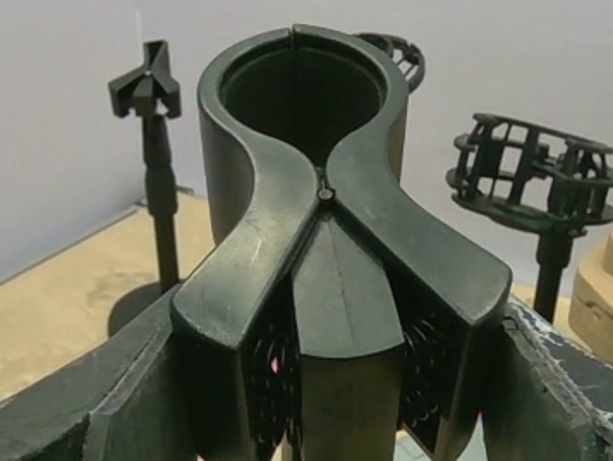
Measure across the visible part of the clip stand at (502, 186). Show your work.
True size: about 9.2 cm
Endpoints: (458, 159), (581, 235)
Apparent size = sqrt((581 - 458)^2 + (235 - 159)^2) = 145 px
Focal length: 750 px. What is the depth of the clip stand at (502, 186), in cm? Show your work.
Depth = focal length * true size / apparent size = 750 * 9.2 / 145 = 47.6 cm
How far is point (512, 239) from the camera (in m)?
0.737
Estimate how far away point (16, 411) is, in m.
0.084
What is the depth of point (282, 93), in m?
0.176
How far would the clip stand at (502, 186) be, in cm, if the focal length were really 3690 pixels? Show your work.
Depth = focal length * true size / apparent size = 3690 * 9.2 / 145 = 234.1 cm
